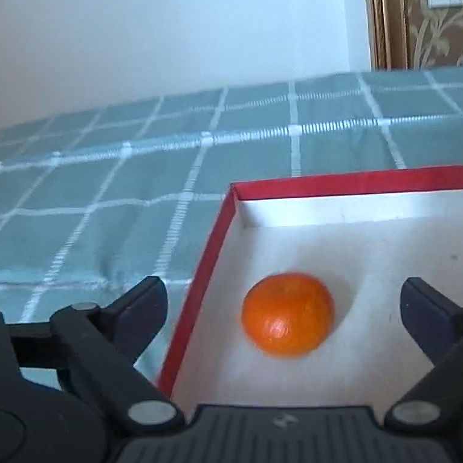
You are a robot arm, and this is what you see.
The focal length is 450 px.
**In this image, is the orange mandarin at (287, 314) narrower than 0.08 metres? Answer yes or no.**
Yes.

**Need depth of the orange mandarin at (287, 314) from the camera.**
19.4 centimetres.

